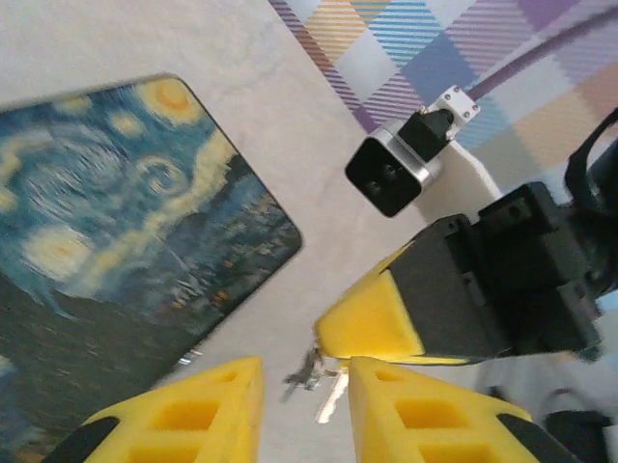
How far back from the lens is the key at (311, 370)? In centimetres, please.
16.0 centimetres
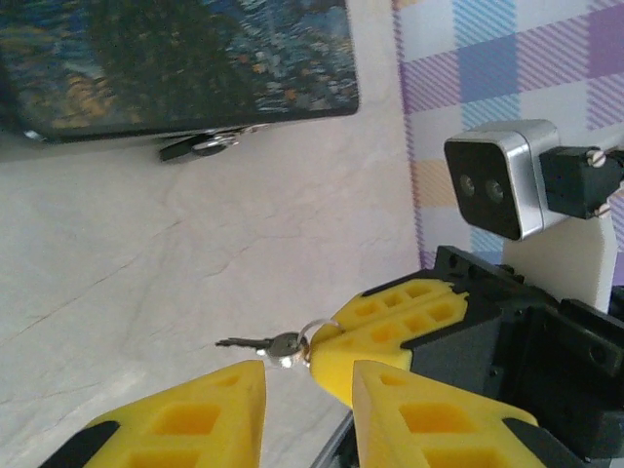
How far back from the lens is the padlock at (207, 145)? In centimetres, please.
22.2 centimetres
